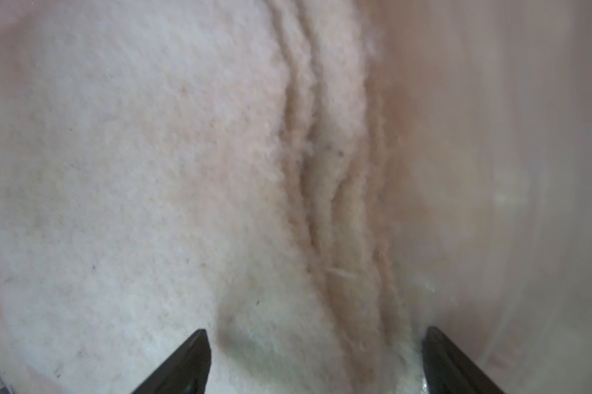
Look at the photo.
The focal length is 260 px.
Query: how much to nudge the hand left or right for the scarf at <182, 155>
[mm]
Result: left 49mm
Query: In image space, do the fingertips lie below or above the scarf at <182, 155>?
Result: below
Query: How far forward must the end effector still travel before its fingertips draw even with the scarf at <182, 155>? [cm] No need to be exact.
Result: 3cm
